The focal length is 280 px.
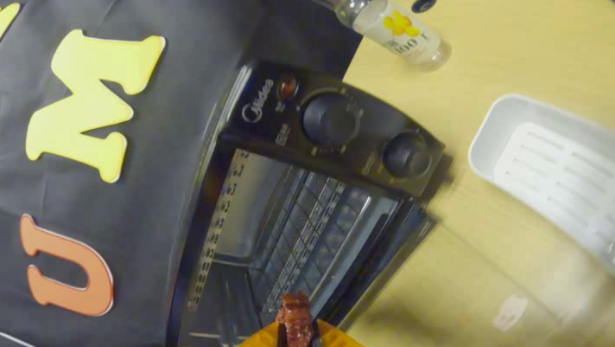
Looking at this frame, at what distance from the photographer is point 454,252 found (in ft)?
0.67

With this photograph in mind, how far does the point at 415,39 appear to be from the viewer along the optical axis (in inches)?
9.90

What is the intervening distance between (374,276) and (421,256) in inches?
2.00

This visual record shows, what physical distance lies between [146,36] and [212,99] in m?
0.23

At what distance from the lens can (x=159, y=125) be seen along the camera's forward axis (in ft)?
1.66

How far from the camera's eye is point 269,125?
0.527ft

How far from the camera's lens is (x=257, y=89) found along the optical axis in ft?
0.49

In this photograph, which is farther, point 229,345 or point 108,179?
point 108,179

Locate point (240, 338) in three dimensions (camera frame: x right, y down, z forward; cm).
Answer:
(-7.8, 21.7, 26.4)

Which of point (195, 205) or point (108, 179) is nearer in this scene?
point (195, 205)

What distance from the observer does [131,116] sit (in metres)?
0.48

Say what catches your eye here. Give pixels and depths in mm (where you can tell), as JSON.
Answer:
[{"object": "electric oven", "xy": [291, 235]}, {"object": "white tray", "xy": [572, 183]}, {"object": "glass door", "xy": [455, 305]}, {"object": "food", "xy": [295, 330], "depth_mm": 107}, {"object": "table", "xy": [559, 54]}]

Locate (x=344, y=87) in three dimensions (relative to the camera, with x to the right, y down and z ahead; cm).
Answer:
(2.4, -6.3, 17.0)

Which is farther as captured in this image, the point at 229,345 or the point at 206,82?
the point at 206,82

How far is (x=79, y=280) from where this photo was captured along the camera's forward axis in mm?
510

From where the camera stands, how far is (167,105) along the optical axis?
500 mm

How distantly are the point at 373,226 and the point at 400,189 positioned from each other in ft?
0.17

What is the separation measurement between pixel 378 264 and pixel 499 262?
4.55 inches
